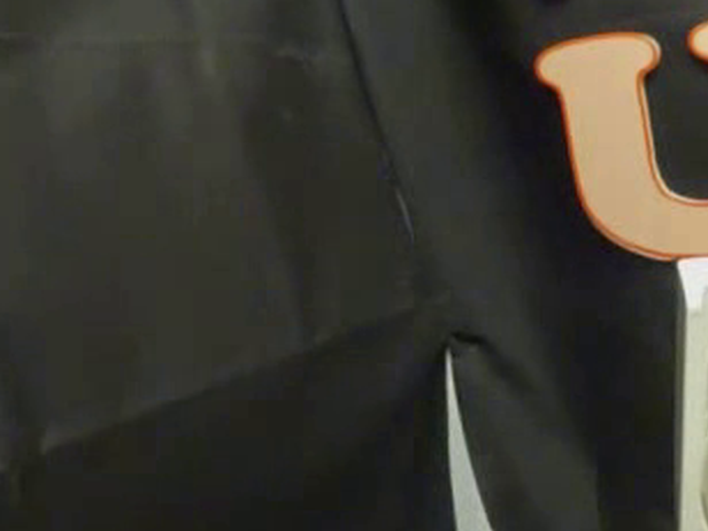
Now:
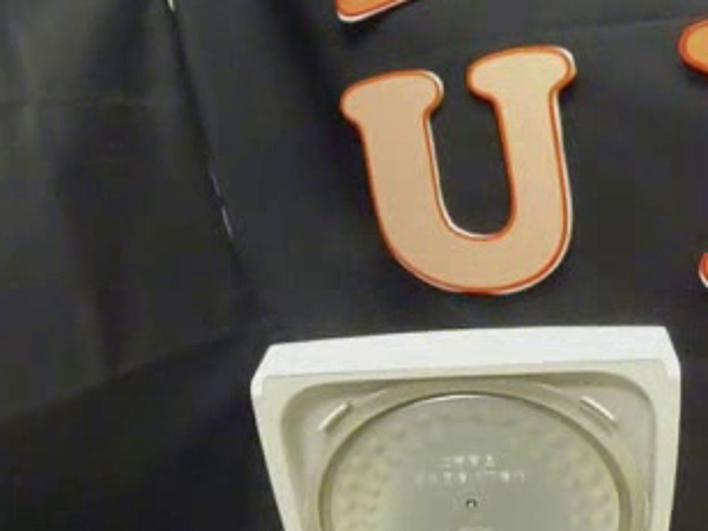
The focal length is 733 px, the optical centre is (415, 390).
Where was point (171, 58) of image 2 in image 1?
[334, 17]
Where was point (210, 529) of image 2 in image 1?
[389, 522]
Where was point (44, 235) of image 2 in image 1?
[233, 185]
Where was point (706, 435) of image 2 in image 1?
out of view
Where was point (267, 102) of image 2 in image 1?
[434, 69]
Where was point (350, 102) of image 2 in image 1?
[548, 65]
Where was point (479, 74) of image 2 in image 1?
[703, 37]
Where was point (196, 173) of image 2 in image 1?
[369, 138]
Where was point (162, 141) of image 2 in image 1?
[335, 101]
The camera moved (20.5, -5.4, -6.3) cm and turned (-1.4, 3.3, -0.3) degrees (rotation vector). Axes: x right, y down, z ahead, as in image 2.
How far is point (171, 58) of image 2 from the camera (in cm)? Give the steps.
Match in image 1: (334, 17)
Lens distortion: too large to triangulate
Estimated depth ~ 98.2 cm
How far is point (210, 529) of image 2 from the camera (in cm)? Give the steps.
Match in image 1: (389, 522)
Lens distortion: too large to triangulate
Estimated depth ~ 100.9 cm
